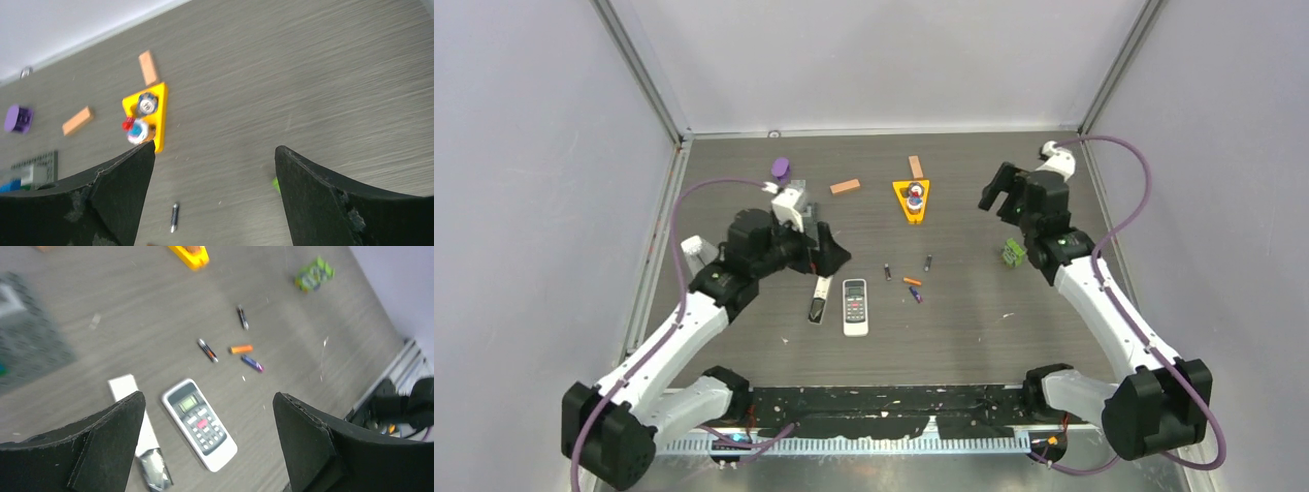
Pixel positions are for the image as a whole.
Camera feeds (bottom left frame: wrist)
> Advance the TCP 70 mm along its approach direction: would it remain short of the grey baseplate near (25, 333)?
yep
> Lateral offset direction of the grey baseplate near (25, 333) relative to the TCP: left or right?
left
